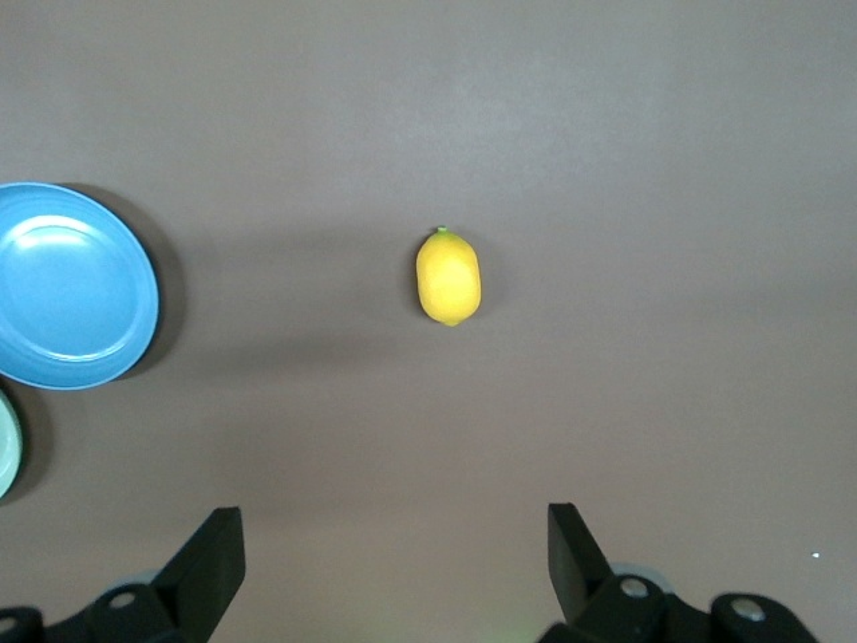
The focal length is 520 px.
What would a ruler say the lemon located at [447, 267] is, lengthwise? Tell me briefly.
close to 0.088 m
camera to the blue plate located at [78, 287] distance pls
Tell me briefly.
About 0.497 m.
is the lemon located at [447, 267] thinner than 0.1 m across
Write 1 for yes and 0 for no.
1
i need the depth for the lemon located at [447, 267]
Tell me briefly.
It's about 0.462 m away.
